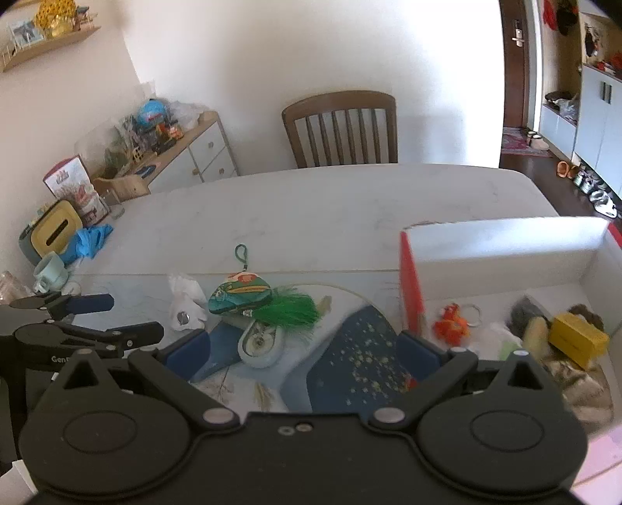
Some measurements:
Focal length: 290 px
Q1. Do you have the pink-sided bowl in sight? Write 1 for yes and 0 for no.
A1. 0

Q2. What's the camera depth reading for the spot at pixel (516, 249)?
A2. 9.7 inches.

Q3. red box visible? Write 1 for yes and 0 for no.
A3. 1

